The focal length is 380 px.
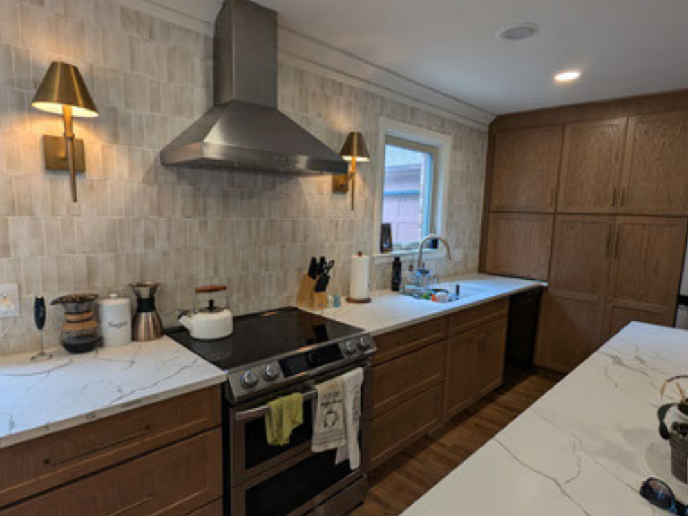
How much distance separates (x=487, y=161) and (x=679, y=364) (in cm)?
252

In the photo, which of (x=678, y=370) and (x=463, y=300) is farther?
(x=463, y=300)

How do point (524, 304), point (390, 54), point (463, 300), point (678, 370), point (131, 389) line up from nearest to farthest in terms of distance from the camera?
point (131, 389) < point (678, 370) < point (390, 54) < point (463, 300) < point (524, 304)

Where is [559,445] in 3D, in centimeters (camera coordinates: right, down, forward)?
(55, 48, 97)

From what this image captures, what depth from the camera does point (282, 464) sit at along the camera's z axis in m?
1.55

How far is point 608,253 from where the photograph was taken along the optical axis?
3.03 metres

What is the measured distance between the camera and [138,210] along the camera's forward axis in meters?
1.69

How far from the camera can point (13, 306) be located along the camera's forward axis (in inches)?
56.7

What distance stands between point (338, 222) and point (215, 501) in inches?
62.7

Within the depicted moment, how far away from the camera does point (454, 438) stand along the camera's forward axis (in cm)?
253

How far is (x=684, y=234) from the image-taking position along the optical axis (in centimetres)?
269

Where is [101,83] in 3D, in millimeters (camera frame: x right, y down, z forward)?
(-968, -699, 1545)

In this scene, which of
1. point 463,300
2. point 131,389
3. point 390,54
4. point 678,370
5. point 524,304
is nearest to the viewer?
point 131,389

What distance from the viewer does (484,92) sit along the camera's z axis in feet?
9.32

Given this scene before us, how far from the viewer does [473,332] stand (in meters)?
2.68

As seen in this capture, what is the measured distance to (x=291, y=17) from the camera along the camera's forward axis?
5.99 feet

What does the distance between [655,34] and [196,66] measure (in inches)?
88.1

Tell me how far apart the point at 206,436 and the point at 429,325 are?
1367 mm

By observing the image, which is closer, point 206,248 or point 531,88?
point 206,248

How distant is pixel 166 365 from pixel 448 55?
2164mm

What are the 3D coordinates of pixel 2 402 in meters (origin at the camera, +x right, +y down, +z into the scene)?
(-0.98, 0.41, 1.13)

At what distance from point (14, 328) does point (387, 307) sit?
5.74 feet

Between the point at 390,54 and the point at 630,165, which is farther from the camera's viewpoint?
the point at 630,165
